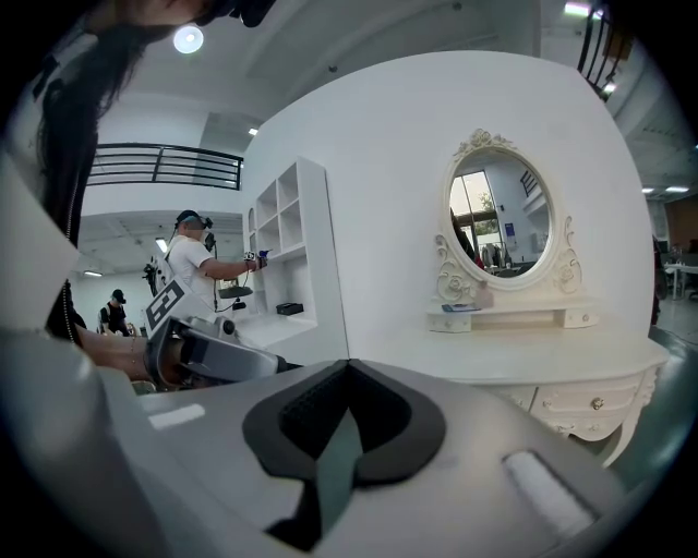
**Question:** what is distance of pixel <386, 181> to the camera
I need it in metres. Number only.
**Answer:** 0.825

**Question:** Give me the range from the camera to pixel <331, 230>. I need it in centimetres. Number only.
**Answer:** 112.9

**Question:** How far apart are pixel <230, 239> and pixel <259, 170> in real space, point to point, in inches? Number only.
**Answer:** 72.2

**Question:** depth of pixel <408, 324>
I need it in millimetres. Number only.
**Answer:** 834

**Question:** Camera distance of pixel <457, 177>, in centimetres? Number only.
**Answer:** 60.0

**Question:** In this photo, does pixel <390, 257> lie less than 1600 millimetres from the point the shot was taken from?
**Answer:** Yep.

